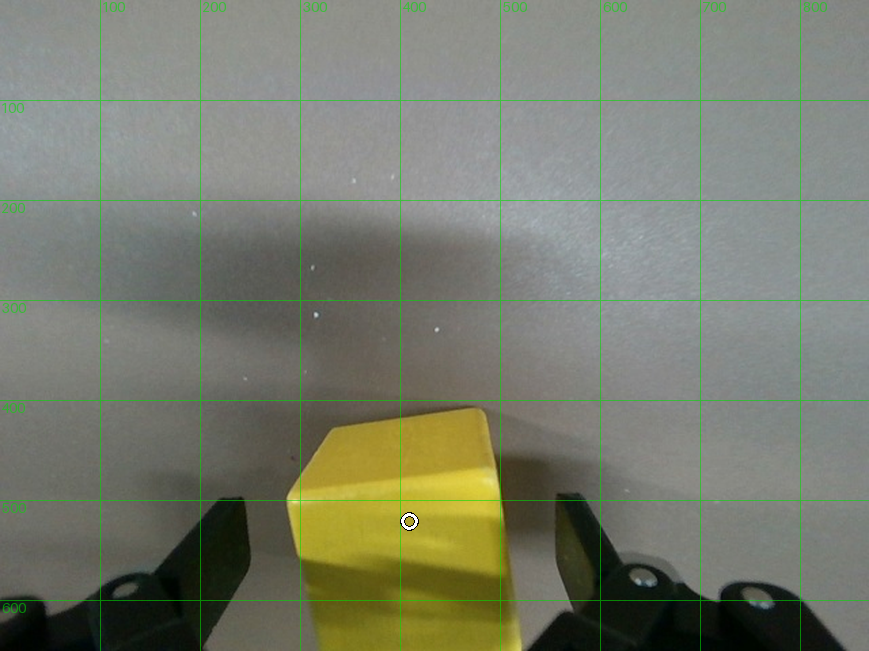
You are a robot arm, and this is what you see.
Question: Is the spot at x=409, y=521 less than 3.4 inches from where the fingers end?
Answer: yes

